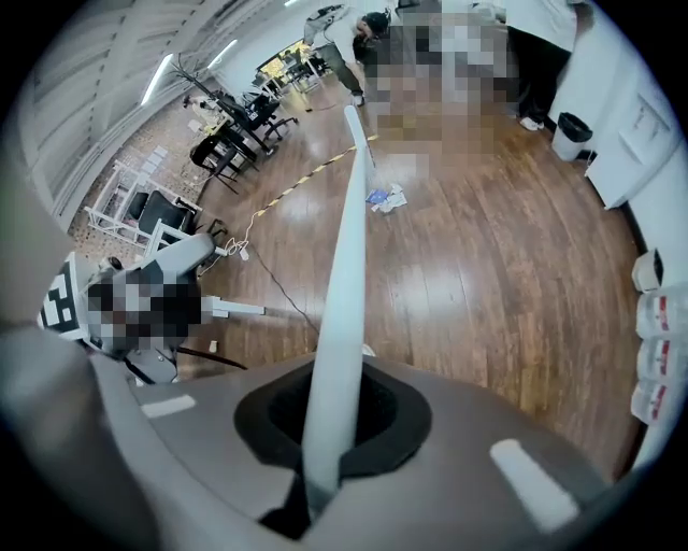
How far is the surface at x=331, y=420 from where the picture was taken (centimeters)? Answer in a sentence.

The depth is 6.3 centimetres.

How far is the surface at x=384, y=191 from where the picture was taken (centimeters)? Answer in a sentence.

The depth is 93.2 centimetres.

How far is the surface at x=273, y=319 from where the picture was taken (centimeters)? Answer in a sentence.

The depth is 104.1 centimetres.

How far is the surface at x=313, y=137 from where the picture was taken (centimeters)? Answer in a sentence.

The depth is 149.5 centimetres.

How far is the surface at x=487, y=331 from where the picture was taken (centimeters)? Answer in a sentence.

The depth is 53.7 centimetres.

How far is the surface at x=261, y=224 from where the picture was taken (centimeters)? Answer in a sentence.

The depth is 139.5 centimetres.

